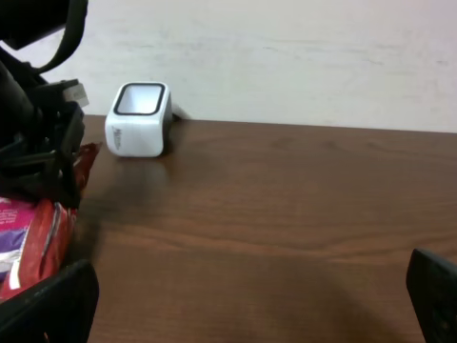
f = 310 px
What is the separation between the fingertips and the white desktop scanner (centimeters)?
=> 41.6
